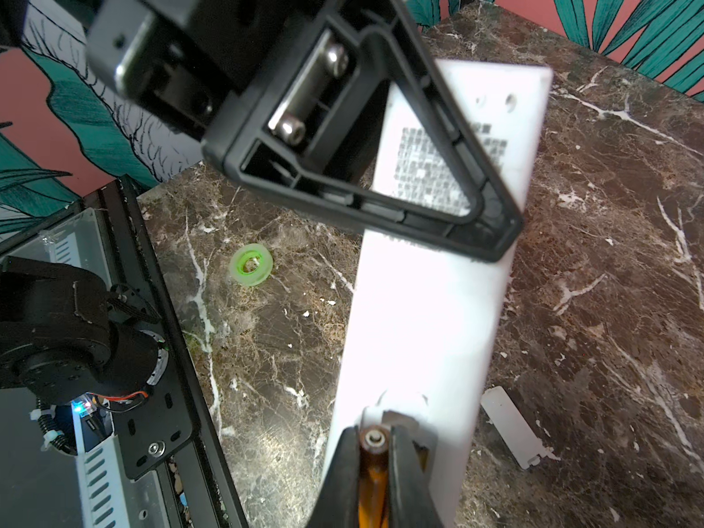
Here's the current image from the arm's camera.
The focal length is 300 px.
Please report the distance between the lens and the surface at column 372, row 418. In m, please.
Depth: 0.10 metres.
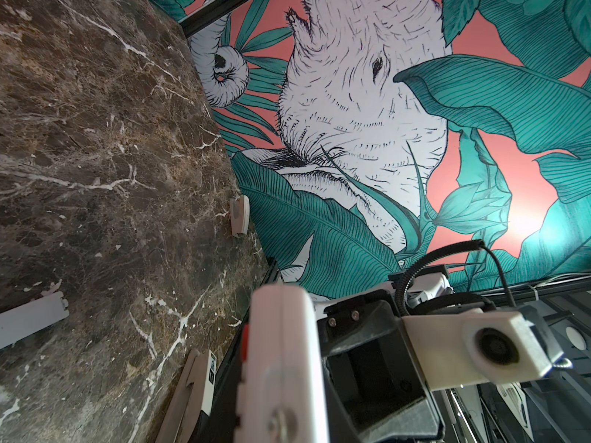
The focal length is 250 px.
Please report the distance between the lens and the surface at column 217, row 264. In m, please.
Depth: 0.52 metres.
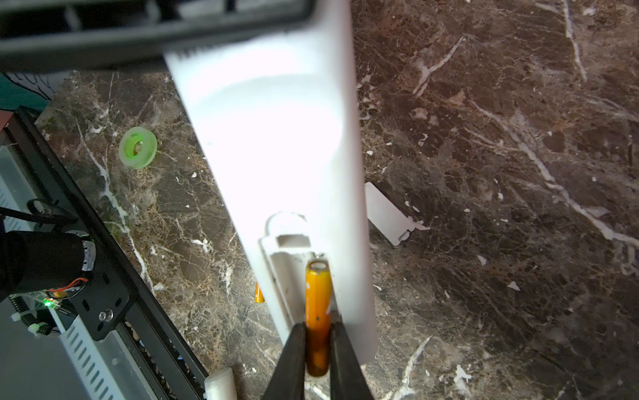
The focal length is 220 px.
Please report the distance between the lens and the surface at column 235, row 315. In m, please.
Depth: 0.24 metres.
